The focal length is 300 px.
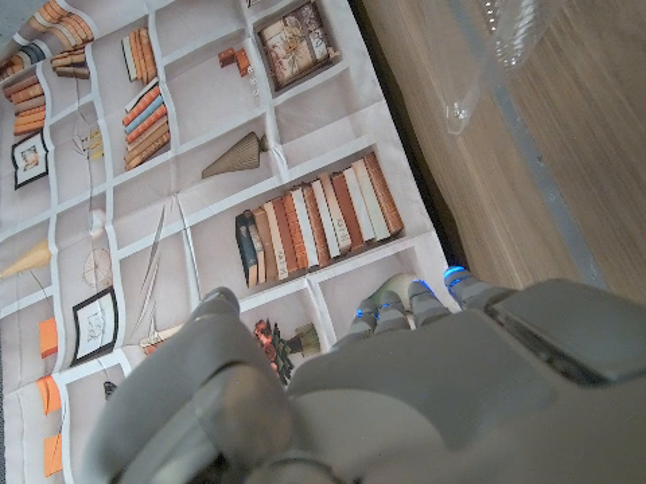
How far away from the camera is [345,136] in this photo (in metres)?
0.498

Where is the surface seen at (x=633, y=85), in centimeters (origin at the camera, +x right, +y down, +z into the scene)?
(14.1, -6.5, 14.8)

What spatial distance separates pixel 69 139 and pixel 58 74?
0.167m

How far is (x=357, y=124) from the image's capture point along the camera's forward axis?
1.627 ft

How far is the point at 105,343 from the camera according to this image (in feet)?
1.659

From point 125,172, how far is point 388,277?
1.810 feet

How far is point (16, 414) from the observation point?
0.510 metres

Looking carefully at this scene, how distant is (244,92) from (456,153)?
41.9 cm

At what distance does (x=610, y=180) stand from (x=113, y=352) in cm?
64.8

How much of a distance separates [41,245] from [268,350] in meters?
0.539

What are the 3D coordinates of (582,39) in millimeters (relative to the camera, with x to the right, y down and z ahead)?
(133, -95, 167)

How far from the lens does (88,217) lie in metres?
0.578

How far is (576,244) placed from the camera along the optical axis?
0.213 m

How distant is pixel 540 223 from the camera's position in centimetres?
24.7

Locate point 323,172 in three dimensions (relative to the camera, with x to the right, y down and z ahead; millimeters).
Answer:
(0, -104, 499)

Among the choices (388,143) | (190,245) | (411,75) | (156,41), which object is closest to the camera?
(411,75)

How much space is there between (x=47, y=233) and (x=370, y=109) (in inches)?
26.81

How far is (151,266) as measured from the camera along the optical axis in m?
0.524

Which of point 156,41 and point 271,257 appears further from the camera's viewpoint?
point 156,41

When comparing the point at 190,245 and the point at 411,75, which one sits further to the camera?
the point at 190,245

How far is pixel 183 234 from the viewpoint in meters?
0.527

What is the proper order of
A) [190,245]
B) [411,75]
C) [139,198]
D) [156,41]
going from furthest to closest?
[156,41]
[139,198]
[190,245]
[411,75]

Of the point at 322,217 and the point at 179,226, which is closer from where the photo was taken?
the point at 322,217
